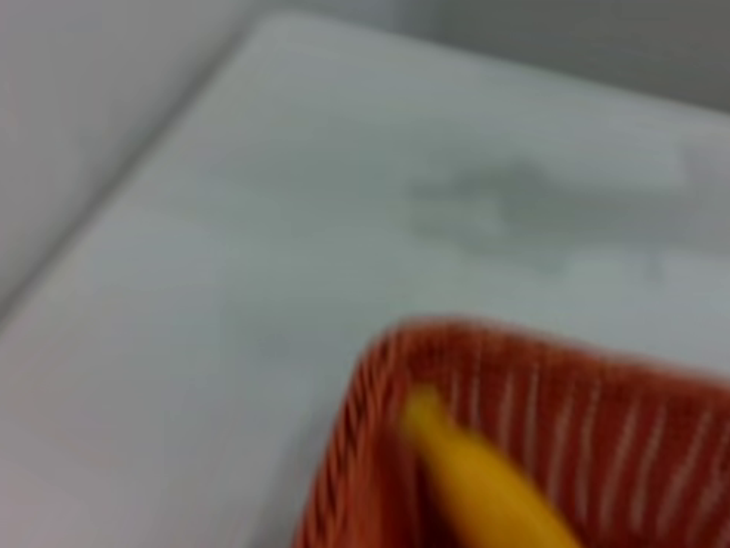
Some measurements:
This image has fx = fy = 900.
How far is it from the surface at (336, 114) over to the surface at (423, 409)?
[A] 374 mm
[B] 574 mm
A

Which is the more distant of the surface at (336, 114) and the surface at (423, 409)?
[A] the surface at (423, 409)
[B] the surface at (336, 114)
B

closer to camera: the surface at (525, 22) or the surface at (352, 101)?
[A] the surface at (525, 22)
[B] the surface at (352, 101)
B

At what distance from the camera does the surface at (424, 179) appear?
[A] 353 mm
[B] 170 mm
[C] 731 mm
C

How far does the camera sit from the surface at (686, 358)?
[A] 615 mm
[B] 391 mm
[C] 965 mm
[D] 249 mm
A

How far off is the surface at (167, 172) from whoever took this picture?
[A] 500 mm
[B] 719 mm
[C] 1035 mm
[D] 1489 mm
B

Work out how far the surface at (167, 172) is from the surface at (352, 101).
[A] 180 mm
[B] 85 mm
A

